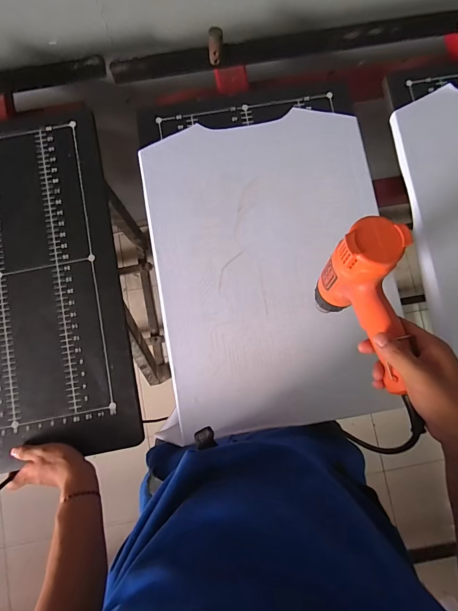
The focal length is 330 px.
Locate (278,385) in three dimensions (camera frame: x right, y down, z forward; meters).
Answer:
(0.082, 0.134, 0.555)

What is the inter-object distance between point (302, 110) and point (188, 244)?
33.2 cm

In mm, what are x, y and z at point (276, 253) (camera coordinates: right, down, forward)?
(82, -90, 571)

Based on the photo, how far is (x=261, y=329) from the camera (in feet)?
1.84

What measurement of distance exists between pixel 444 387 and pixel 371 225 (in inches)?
6.72

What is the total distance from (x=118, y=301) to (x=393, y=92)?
0.64 meters

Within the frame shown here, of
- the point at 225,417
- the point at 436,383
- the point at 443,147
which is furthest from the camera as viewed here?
the point at 443,147

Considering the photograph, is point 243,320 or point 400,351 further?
point 243,320

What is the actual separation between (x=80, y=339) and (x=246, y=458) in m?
0.35

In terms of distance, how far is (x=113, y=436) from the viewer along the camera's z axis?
53.2 centimetres

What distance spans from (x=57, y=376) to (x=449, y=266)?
0.73m

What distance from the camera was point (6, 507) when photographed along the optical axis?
170.9 cm

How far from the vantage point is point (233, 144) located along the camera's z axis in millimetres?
597

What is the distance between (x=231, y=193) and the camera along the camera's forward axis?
1.918ft

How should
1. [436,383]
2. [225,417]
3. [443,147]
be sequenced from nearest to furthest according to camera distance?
[436,383], [225,417], [443,147]

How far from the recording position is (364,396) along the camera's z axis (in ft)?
1.77

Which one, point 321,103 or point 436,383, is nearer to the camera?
point 436,383

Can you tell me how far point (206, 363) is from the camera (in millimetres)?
548

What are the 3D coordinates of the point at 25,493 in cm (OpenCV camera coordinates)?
(-107.2, 98.8, 174.0)

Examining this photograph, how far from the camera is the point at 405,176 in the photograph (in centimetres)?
60.5

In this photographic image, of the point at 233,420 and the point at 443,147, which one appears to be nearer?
the point at 233,420

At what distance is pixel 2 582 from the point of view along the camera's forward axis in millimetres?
1621

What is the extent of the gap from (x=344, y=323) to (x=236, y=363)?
192mm
